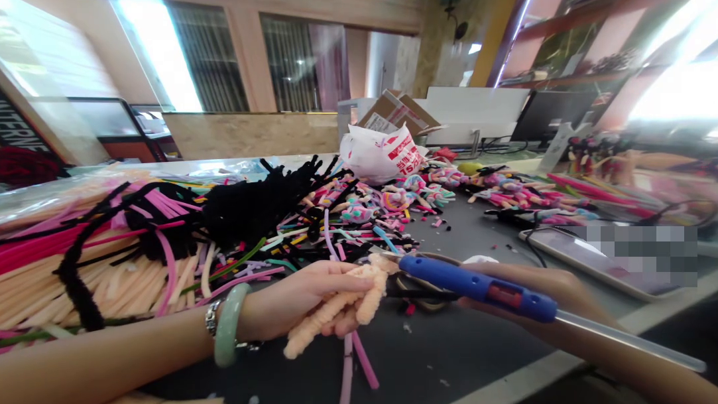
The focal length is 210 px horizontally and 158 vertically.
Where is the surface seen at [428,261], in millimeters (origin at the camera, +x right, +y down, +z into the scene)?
(59, 68, 181)

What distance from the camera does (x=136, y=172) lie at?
1.597 feet

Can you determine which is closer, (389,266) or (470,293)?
(470,293)

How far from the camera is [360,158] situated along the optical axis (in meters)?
0.510

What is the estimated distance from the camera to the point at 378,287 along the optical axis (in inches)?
7.39

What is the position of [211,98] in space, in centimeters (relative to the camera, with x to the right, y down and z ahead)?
(-138.2, -128.8, 188.9)

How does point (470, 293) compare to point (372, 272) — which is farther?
point (372, 272)

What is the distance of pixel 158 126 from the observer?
2.621 m

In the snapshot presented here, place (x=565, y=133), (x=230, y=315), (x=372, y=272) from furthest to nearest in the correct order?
1. (x=565, y=133)
2. (x=372, y=272)
3. (x=230, y=315)

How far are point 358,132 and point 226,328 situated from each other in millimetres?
531

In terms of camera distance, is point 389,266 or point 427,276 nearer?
point 427,276

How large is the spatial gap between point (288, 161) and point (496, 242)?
0.766m

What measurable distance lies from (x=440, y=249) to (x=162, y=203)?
1.650ft

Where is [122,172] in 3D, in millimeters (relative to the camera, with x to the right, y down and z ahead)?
(-560, -93, 457)

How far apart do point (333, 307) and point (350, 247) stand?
0.525 feet

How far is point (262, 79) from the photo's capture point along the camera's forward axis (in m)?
1.834

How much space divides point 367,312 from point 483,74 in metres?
2.481

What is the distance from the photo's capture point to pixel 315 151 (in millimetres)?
2417

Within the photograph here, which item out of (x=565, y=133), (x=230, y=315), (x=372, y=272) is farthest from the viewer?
(x=565, y=133)

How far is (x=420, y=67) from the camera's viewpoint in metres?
2.203

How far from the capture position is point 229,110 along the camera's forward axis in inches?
80.61

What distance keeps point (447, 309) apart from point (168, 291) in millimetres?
318

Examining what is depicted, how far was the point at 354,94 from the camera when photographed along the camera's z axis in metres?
3.655
